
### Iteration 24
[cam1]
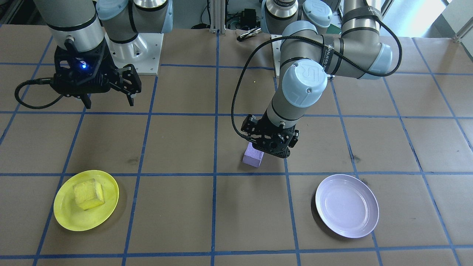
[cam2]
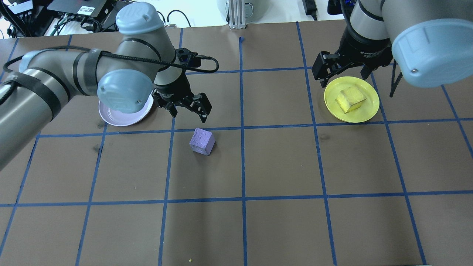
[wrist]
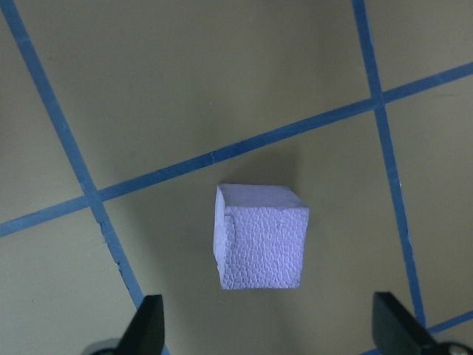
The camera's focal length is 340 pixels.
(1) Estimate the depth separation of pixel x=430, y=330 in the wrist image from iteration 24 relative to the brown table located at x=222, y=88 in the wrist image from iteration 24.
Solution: about 8.0 centimetres
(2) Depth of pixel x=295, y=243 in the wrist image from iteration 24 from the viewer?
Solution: about 22.7 centimetres

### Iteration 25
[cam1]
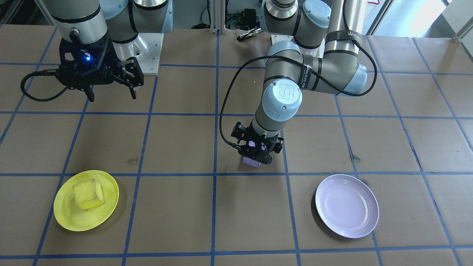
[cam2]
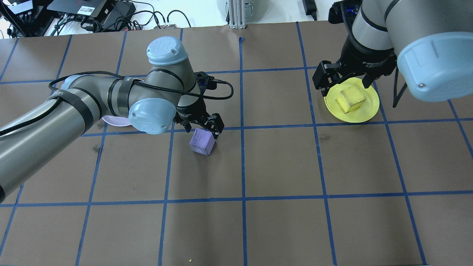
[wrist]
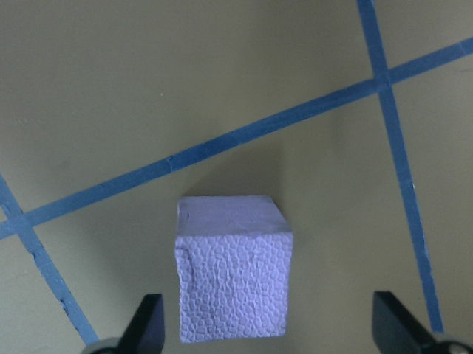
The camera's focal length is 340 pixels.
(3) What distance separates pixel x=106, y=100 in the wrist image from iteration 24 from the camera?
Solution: about 25.1 centimetres
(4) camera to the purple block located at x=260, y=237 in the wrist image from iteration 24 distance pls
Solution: about 22.4 centimetres
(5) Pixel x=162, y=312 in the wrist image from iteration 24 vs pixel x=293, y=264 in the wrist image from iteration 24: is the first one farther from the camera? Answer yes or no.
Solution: no
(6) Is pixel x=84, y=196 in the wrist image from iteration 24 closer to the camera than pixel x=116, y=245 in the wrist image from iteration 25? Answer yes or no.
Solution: no
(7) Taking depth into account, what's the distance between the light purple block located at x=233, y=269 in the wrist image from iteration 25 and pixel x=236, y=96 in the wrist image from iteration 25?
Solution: about 10.1 centimetres
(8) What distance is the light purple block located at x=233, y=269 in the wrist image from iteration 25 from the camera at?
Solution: about 16.3 centimetres
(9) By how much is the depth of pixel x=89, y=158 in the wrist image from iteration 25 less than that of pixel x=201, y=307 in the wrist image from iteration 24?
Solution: 9.8 centimetres
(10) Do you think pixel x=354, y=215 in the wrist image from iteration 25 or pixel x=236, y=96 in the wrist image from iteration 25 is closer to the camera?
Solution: pixel x=236, y=96 in the wrist image from iteration 25
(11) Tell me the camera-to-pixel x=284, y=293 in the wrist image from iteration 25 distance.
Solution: about 16.9 centimetres
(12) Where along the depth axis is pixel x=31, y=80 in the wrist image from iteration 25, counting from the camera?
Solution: about 18.8 centimetres
